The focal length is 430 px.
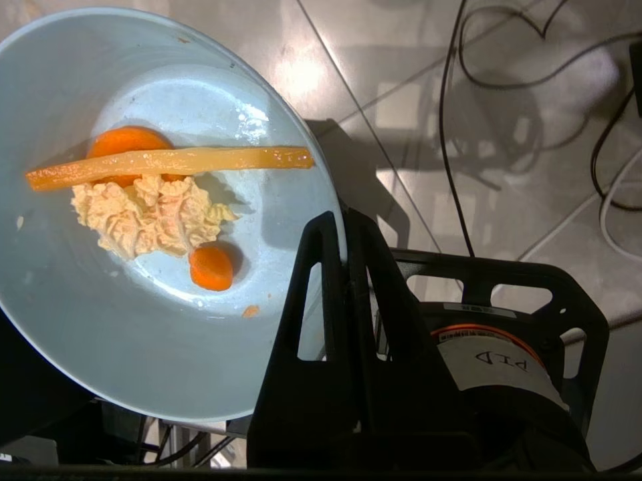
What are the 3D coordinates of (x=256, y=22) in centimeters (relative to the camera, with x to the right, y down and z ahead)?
(-11.1, -36.7, 71.9)

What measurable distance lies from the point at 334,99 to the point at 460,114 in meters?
0.212

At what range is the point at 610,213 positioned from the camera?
741 mm

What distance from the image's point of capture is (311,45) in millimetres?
718

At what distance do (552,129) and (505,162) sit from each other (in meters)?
0.086

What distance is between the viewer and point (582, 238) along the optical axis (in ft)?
2.503

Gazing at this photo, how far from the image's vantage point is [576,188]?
73.5cm

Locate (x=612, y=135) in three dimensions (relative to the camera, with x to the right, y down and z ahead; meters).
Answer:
(0.462, -0.167, 0.698)

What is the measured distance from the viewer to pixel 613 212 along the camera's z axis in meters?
0.740

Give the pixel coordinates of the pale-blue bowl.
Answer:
[77,320]

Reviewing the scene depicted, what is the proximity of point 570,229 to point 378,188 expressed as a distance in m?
0.339

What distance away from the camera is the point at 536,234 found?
2.533 feet

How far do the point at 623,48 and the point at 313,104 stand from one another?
47.6cm

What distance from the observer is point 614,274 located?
77.5cm

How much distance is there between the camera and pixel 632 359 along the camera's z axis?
2.505 feet
